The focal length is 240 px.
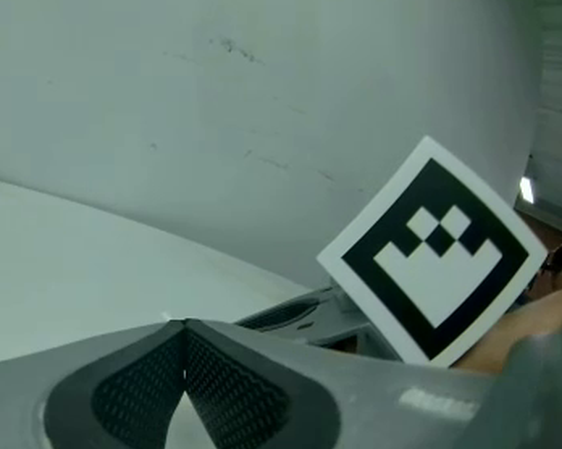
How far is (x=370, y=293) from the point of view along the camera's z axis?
0.289 feet

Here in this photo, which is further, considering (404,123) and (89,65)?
(404,123)

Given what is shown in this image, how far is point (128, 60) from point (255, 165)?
0.885ft

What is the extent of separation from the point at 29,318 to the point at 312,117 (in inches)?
19.61

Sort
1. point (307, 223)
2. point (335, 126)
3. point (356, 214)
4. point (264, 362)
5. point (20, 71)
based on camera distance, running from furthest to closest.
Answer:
point (356, 214) > point (307, 223) > point (335, 126) > point (20, 71) > point (264, 362)

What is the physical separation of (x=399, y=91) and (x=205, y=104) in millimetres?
454

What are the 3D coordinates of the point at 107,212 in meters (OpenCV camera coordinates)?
(-0.275, -0.016, 0.323)

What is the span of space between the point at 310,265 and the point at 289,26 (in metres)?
0.495

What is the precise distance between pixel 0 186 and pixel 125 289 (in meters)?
0.284

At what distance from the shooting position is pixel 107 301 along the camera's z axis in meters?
0.192

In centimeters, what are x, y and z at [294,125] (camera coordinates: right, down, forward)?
(3.1, -17.6, 43.0)

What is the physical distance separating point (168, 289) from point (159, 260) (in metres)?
0.055

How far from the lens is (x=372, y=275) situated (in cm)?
9.0

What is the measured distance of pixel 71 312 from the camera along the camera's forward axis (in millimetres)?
156

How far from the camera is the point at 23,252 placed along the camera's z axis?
6.34 inches

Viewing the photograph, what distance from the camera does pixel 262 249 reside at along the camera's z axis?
0.509m

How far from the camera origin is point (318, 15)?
1.208ft

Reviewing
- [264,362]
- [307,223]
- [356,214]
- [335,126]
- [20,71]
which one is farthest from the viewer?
[356,214]

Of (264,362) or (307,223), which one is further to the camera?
(307,223)

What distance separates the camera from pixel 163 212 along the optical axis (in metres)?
0.374

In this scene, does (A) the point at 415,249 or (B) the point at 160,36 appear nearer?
(A) the point at 415,249

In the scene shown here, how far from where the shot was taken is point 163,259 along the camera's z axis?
0.991 ft

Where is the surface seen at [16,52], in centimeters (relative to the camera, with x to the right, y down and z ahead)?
(-34.7, -25.0, 15.6)
